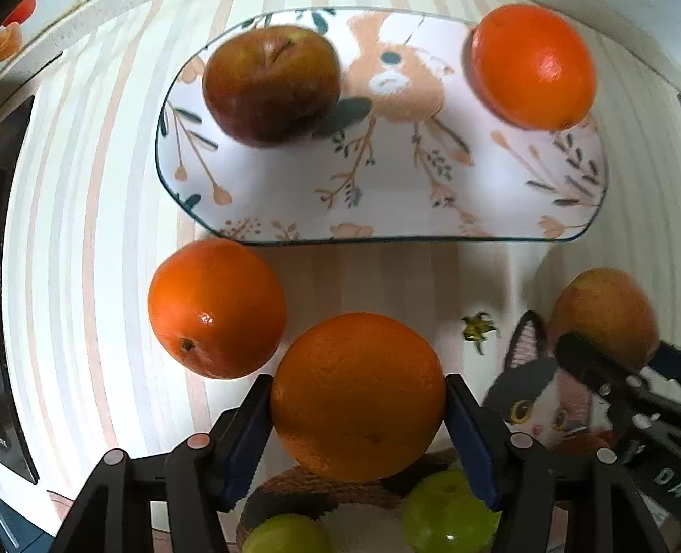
- Tell me if the orange at pixel x=533, y=67 is farther away than the cat-patterned mat at pixel x=533, y=394.
(A) Yes
(B) No
- B
- Give me the depth of the green stem cap at pixel x=478, y=331.
(A) 24 cm
(B) 16 cm
- B
- distance from camera to the flower-patterned plate at pixel x=407, y=197?
(A) 27 cm
(B) 16 cm
- B
- How do the surface at x=236, y=451 and the surface at x=153, y=167 compare, which is closer to the camera?
(A) the surface at x=153, y=167
(B) the surface at x=236, y=451
- B
- How much distance lies between the surface at x=236, y=451 and the green stem cap at pixel x=478, y=331, point to point?
(A) 9 cm
(B) 14 cm
- B
- Does the camera see the surface at x=133, y=254 from a shorter distance than the surface at x=413, y=410?
(A) No
(B) Yes
- A
- Tell me the distance between the camera and the surface at x=303, y=262.
(A) 4 cm
(B) 8 cm
(C) 16 cm
- C
- So which is further, the surface at x=179, y=221 or the surface at x=615, y=349?
(A) the surface at x=615, y=349
(B) the surface at x=179, y=221
- B
